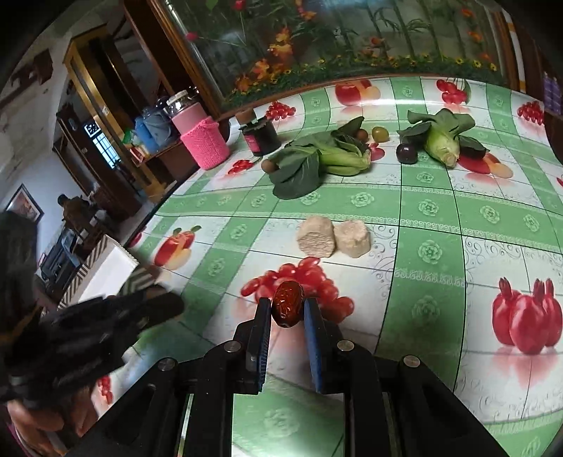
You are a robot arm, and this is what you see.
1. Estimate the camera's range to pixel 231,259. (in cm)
I'd say 21.7 cm.
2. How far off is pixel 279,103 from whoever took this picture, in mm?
Estimated at 415 mm.
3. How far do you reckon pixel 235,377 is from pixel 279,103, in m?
Just about 0.517 m.
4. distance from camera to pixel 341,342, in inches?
Close to 3.2 in.
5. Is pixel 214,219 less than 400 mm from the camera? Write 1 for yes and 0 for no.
1
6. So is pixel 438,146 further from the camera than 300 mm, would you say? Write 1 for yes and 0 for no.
0
